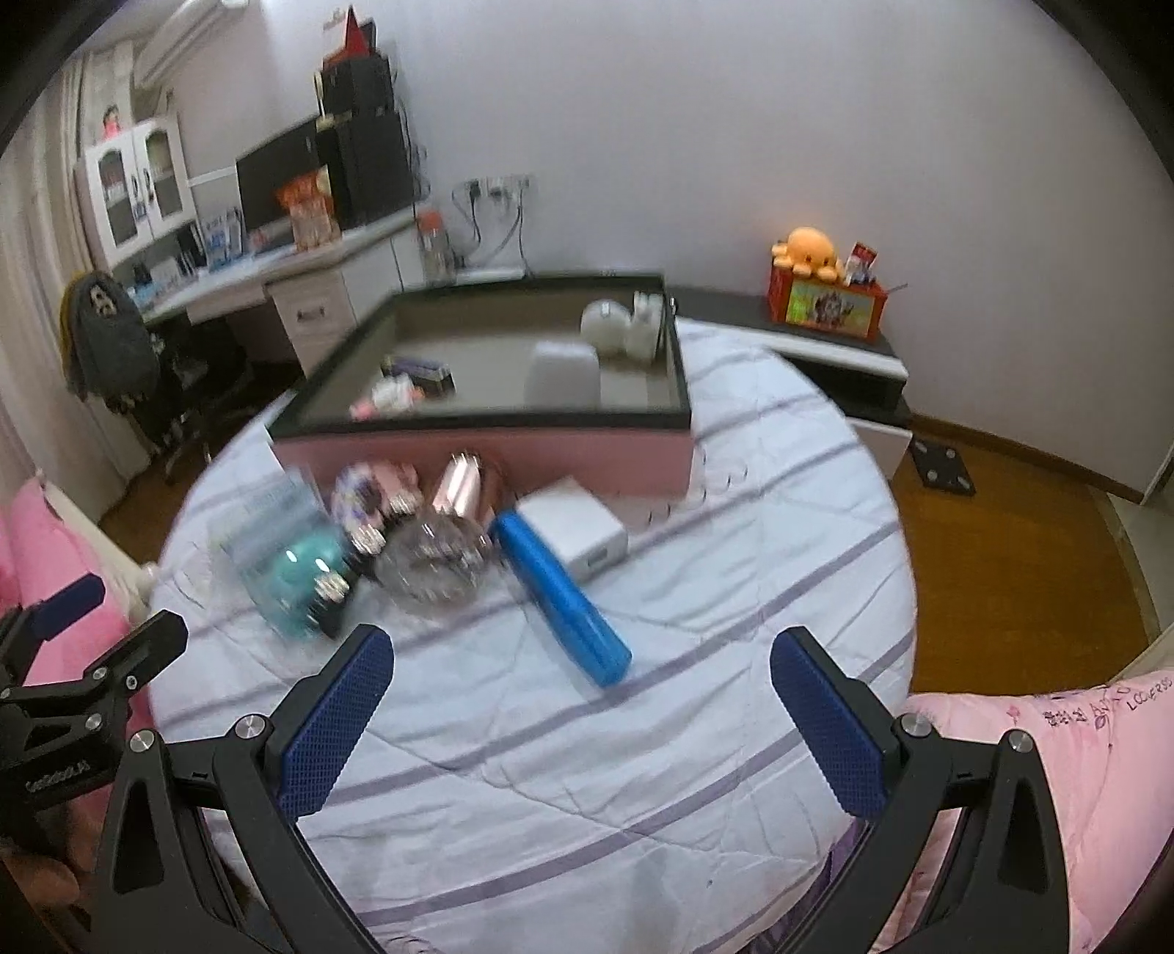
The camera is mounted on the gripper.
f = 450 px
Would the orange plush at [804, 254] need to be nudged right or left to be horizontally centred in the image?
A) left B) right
A
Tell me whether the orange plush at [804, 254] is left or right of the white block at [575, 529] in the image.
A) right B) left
A
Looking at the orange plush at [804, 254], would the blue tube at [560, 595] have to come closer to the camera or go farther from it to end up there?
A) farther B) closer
A
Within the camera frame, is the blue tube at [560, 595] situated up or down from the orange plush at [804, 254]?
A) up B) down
B
